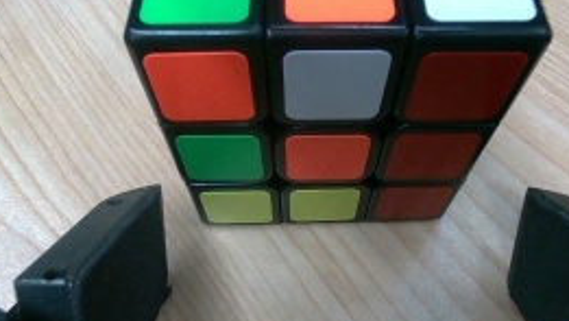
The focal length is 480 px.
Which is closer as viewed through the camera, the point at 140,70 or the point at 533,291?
the point at 140,70

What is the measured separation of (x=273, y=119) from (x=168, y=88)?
0.049 ft

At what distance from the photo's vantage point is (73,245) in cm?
6.6

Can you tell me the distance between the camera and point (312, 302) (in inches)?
3.85

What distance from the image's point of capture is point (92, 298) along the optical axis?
0.203ft

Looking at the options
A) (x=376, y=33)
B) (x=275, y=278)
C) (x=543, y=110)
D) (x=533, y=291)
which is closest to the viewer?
(x=376, y=33)

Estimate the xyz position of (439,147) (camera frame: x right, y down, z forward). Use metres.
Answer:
(0.024, -0.002, 0.074)

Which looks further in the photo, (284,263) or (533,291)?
(284,263)

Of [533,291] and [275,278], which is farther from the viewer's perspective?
[275,278]

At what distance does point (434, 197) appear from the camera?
8.7cm

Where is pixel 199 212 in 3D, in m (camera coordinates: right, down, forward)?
(-0.019, 0.012, 0.104)

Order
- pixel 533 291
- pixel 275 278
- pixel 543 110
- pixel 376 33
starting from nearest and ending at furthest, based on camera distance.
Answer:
pixel 376 33
pixel 533 291
pixel 275 278
pixel 543 110

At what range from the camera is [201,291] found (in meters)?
0.100

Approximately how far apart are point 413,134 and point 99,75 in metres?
0.096

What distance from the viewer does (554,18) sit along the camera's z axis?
14.3 cm

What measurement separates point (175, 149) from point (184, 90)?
14 millimetres

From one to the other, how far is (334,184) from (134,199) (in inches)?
1.37

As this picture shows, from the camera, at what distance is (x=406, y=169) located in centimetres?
7.9

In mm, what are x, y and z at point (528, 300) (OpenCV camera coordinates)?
(47, 27, 89)

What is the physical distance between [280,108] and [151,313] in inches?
1.82

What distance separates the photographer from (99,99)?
0.423 feet

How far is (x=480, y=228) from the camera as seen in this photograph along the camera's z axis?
0.107 metres

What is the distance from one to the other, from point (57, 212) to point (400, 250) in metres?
0.079
